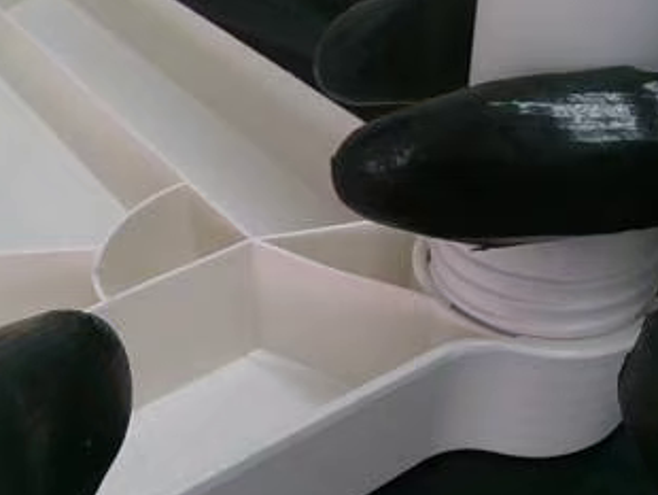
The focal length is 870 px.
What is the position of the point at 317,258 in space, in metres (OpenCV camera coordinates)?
(-0.003, 0.003, 0.194)

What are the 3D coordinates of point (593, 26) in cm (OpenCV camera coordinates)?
(4.0, -3.3, 13.6)

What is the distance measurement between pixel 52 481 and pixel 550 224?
0.090 meters

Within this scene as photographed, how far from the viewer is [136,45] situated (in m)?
0.329

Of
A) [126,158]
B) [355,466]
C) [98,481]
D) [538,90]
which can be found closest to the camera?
[98,481]

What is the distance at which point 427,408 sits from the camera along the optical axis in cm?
17.9

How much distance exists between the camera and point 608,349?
0.584 feet

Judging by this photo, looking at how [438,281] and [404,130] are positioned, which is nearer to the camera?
[404,130]

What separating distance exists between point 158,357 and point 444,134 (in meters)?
0.083

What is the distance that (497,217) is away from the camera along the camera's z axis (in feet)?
0.454

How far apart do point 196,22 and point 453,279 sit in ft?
0.514

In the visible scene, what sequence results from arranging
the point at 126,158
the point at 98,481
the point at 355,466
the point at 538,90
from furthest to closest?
the point at 126,158, the point at 355,466, the point at 538,90, the point at 98,481

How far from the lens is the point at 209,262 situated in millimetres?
180

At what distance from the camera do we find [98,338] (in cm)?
9.5

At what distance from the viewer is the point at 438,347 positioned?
0.174 m

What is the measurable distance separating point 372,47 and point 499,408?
8.2 centimetres

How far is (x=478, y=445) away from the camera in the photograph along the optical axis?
0.638 feet

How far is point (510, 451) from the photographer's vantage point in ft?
0.637

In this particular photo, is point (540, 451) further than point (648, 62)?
Yes

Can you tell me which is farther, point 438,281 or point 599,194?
point 438,281

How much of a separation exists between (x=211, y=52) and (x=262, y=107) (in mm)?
31

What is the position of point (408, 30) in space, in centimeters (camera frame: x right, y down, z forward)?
(1.7, -4.5, 18.7)

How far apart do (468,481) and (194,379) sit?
2.59 inches
